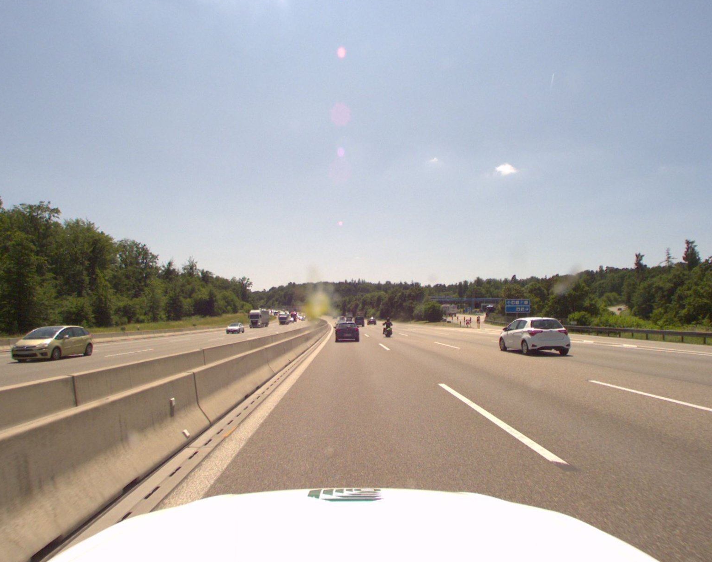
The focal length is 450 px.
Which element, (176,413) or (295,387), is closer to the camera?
(176,413)

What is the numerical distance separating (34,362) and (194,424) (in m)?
17.9

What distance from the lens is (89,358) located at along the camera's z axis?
20640mm

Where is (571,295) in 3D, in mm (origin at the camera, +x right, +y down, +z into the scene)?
(28482, 2038, 60716)

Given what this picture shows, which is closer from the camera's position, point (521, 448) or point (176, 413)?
point (521, 448)

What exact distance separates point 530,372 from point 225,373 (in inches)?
329

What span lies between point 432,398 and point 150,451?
536 cm

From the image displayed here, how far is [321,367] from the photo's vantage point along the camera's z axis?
1439 centimetres

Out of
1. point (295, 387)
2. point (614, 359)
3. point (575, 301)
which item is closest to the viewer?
point (295, 387)

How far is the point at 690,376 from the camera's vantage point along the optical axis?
1091cm

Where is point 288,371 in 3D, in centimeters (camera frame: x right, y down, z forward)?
(-204, 271, 1325)

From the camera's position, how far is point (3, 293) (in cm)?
6521

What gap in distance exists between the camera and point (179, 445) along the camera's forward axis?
5.10 metres

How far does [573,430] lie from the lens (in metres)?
5.89

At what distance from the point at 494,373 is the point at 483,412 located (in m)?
5.31

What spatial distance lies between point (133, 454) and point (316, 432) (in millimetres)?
2396

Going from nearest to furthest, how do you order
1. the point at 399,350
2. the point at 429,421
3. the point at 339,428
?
the point at 339,428
the point at 429,421
the point at 399,350

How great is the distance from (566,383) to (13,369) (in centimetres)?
1867

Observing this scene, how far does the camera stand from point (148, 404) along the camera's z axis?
4811mm

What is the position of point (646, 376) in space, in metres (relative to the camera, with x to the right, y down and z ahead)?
(6.97, 2.30, 10.94)

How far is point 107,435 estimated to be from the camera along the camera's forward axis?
3926mm

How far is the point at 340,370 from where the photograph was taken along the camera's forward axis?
13239mm

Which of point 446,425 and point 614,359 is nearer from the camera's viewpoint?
point 446,425
